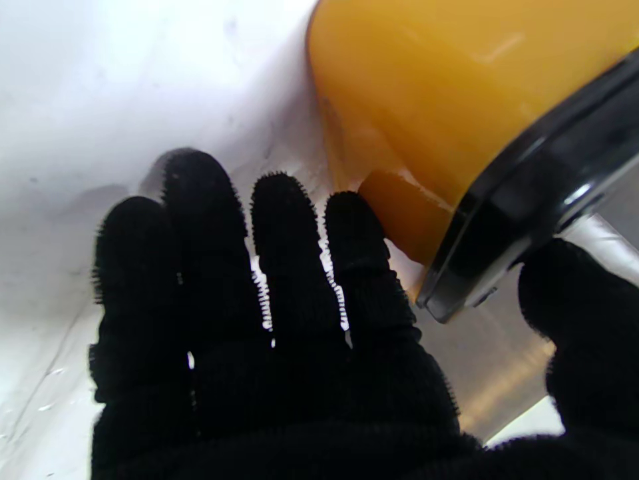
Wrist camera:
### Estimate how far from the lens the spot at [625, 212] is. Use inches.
roughly 17.4 inches

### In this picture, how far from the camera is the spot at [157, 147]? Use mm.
roughly 96 millimeters

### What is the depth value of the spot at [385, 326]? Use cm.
roughly 9.5 centimeters

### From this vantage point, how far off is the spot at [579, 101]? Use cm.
roughly 6.9 centimeters

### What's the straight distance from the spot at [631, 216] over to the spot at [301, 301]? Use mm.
roughly 522 millimeters

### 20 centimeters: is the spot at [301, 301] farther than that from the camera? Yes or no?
no

